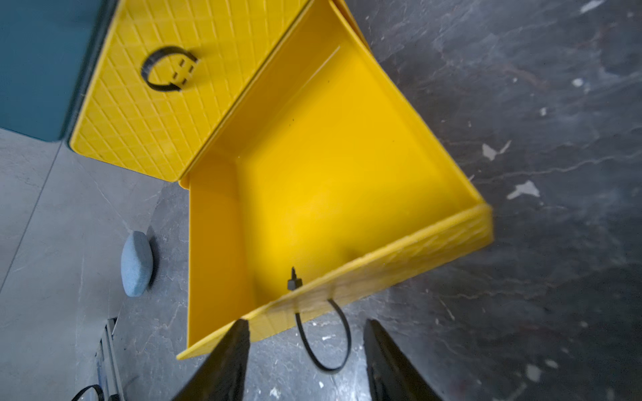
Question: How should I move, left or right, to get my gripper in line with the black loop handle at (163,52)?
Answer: From what I can see, left.

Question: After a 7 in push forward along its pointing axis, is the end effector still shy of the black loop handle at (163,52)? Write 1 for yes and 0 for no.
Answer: 0

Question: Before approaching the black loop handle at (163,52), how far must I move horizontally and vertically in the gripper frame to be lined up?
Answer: You'd move 3.3 in to the left and 4.0 in up.

